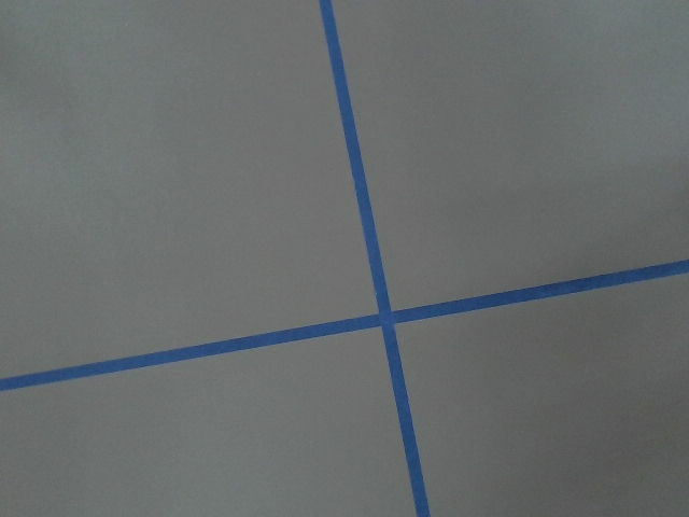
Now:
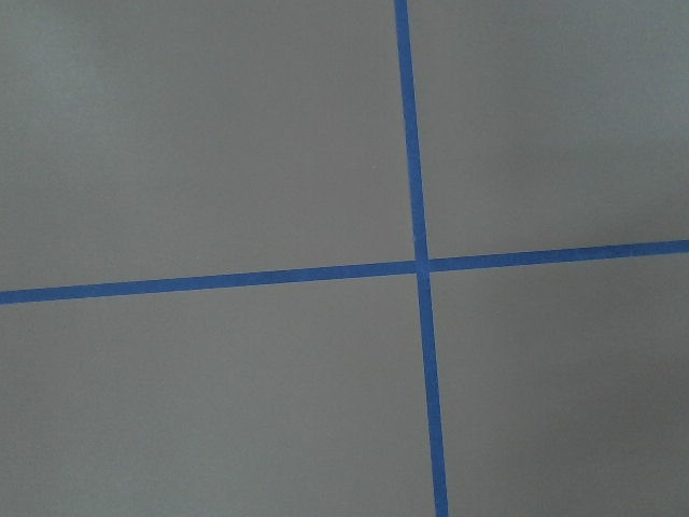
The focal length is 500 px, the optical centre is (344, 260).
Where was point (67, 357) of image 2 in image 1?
[57, 438]
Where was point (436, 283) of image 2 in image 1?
[402, 335]
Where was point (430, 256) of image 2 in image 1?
[393, 309]
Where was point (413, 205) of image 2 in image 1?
[372, 260]
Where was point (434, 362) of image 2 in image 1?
[408, 413]
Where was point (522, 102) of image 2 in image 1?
[467, 149]
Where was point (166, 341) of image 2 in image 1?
[147, 416]
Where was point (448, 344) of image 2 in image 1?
[420, 393]
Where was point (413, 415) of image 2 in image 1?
[393, 468]
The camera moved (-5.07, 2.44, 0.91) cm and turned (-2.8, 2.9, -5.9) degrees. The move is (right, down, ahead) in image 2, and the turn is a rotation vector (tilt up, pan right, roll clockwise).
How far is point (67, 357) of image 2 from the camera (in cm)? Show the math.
Same point in image 1: (57, 438)
Lens distortion: small
With the camera's turn undone = (57, 438) rotated by (2.8, -2.9, 5.9) degrees = (11, 384)
Shift in x = 11 − 67 = -56 px
Pixels from centre = 11 − 344 = -333 px
Depth = (focal length × move right − pixels from centre × move ahead) ÷ shift = (500 × (-5.07) − (-333) × 0.91) ÷ (-56) = (-2535 − (-303.03)) ÷ (-56) = -2231.97 ÷ (-56) = 39.9 cm
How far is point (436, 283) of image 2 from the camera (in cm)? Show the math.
Same point in image 1: (402, 335)
Lens distortion: small
With the camera's turn undone = (402, 335) rotated by (2.8, -2.9, 5.9) degrees = (370, 314)
Shift in x = 370 − 436 = -66 px
Pixels from centre = 370 − 344 = 26 px
Depth = (focal length × move right − pixels from centre × move ahead) ÷ shift = (500 × (-5.07) − 26 × 0.91) ÷ (-66) = (-2535 − 23.66) ÷ (-66) = -2558.66 ÷ (-66) = 38.8 cm
